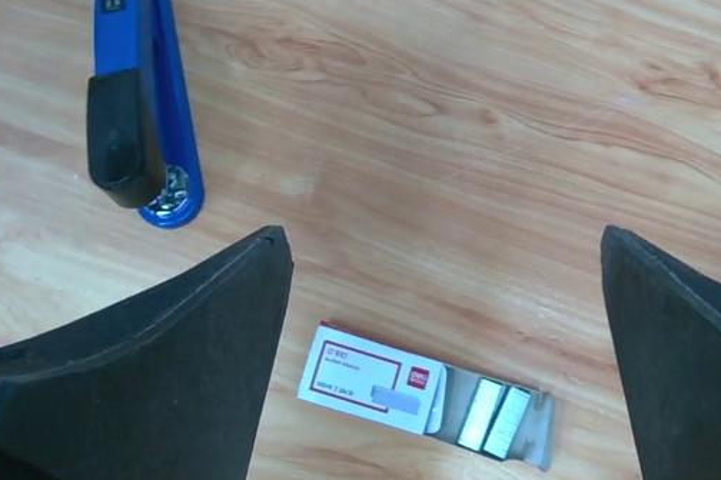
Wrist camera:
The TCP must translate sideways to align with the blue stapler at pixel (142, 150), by 137 millimeters left.
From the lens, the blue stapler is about 287 millimeters away.
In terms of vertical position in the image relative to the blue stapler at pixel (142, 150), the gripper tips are further down.
